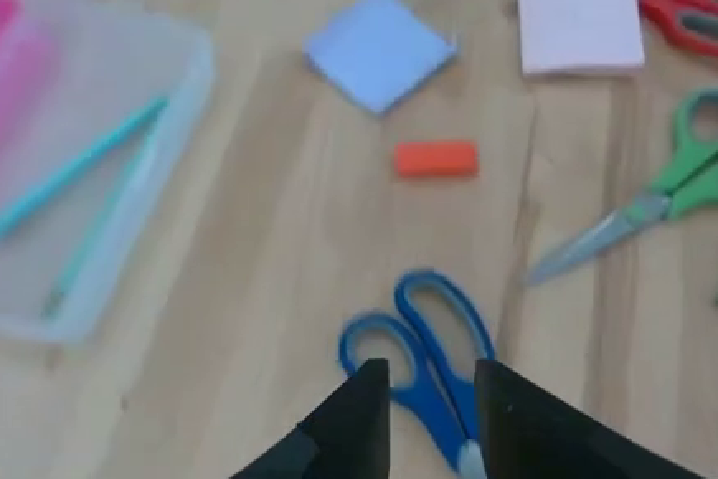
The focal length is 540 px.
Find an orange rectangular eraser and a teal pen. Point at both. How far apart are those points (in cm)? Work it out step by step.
Orange rectangular eraser: pixel (438, 157), depth ≈ 32.4 cm
Teal pen: pixel (42, 195), depth ≈ 32.5 cm
Offset across the image ≈ 24.4 cm
Depth offset = 32.5 - 32.4 = 0.1 cm
Total distance = sqrt(offset across the image^2 + depth offset^2) = sqrt(24.4^2 + 0.1^2) = 24.4 cm
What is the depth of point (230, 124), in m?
0.35
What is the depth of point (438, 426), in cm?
26.0
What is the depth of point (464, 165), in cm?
32.1
